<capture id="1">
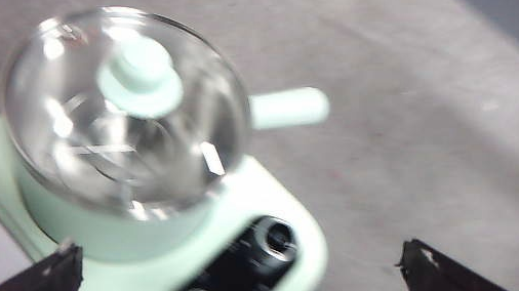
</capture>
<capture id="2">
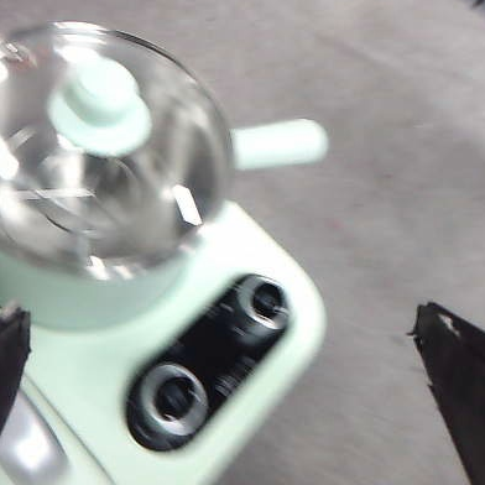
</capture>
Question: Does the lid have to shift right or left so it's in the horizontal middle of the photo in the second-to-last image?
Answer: Right.

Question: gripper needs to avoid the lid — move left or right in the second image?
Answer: Right.

